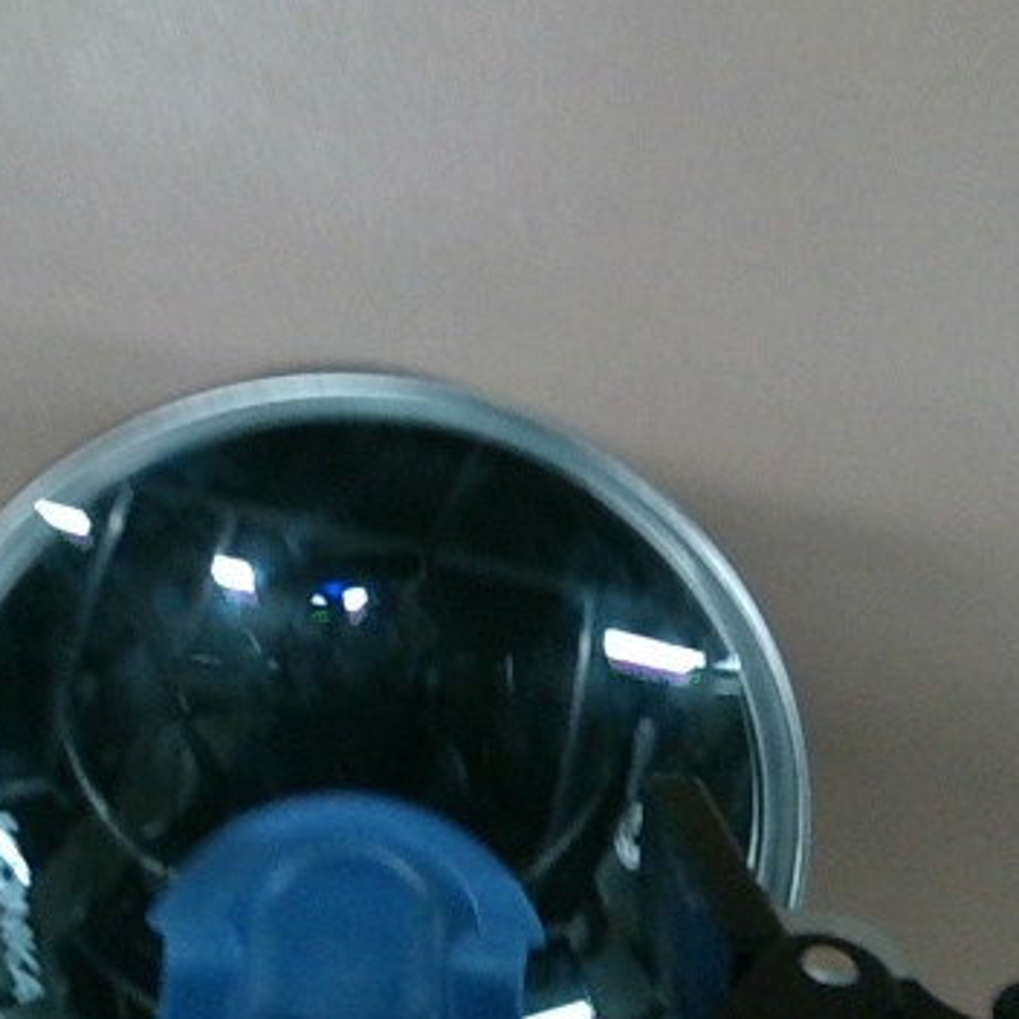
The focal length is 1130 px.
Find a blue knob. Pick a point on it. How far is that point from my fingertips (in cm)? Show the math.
Where the fingertips would meet: pixel (315, 795), depth ≈ 16.4 cm
Blue knob: pixel (351, 939), depth ≈ 16.2 cm
Forward = object depth - fingertip depth = 16.2 - 16.4 = -0.2 cm
Right of the fingertips ≈ 0.5 cm
Down from the fingertips ≈ 2.0 cm
Total distance = √(forward² + right² + down²) = √((-0.2)² + 0.5² + 2.0²) = 2.1 cm
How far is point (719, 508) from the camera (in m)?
0.293
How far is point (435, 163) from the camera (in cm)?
28.2
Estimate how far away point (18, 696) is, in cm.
23.1
